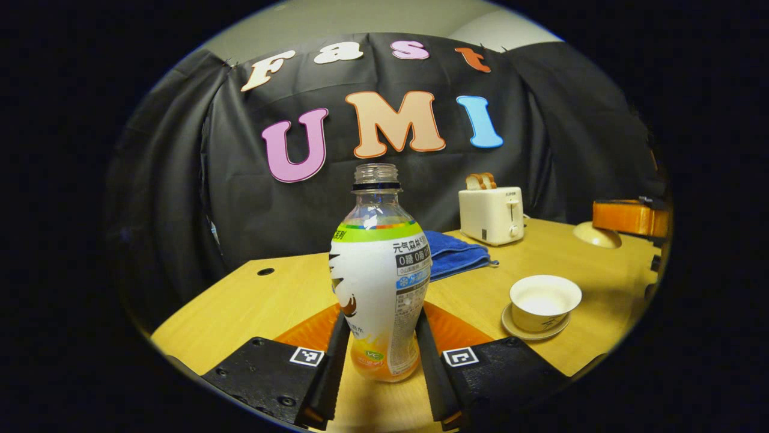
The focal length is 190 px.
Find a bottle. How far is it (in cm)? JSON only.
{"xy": [380, 262], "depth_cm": 8.4}
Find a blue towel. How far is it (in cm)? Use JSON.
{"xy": [458, 256], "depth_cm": 38.6}
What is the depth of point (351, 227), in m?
0.095
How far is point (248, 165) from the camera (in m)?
0.567
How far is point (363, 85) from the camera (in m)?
0.581
